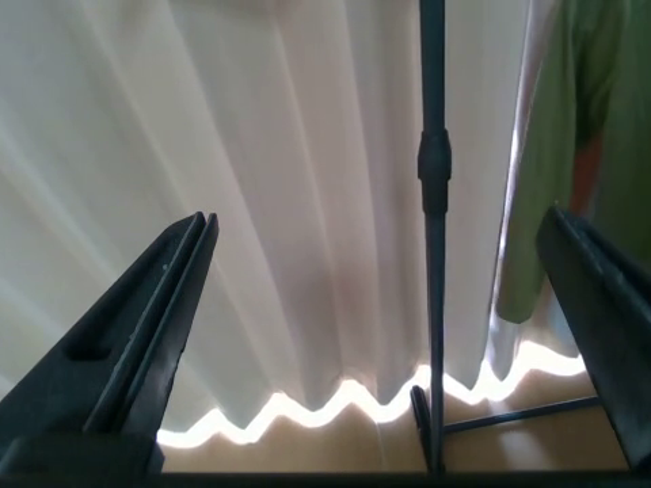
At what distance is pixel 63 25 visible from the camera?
1.622ft

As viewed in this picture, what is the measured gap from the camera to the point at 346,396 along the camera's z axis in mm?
1150

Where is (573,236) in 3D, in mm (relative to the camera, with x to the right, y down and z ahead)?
(73, -2, 130)

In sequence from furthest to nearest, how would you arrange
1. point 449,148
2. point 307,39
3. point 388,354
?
point 388,354 > point 307,39 > point 449,148

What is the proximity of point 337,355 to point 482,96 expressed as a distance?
0.68m

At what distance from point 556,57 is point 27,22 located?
58.3 cm

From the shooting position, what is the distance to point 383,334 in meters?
0.92

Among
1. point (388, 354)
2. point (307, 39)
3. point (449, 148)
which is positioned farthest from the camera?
point (388, 354)

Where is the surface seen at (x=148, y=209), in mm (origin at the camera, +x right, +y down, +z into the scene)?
(-269, -52, 682)

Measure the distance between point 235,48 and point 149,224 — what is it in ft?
1.03

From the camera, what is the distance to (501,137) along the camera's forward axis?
60.0cm

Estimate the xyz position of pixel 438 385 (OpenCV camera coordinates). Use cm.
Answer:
(17.8, 22.6, 70.6)

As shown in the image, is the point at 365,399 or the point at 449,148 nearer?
the point at 449,148

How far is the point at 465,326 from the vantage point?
940 mm

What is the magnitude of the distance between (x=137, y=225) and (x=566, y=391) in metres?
1.01

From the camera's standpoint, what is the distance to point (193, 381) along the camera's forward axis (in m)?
1.02

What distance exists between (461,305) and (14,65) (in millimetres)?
799

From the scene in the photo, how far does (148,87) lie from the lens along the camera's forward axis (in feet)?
1.76

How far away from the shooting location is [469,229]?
2.438 feet

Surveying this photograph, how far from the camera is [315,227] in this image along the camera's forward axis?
753mm

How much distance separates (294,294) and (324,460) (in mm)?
497

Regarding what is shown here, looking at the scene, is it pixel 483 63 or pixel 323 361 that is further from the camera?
pixel 323 361

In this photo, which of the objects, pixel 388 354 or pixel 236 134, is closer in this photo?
pixel 236 134
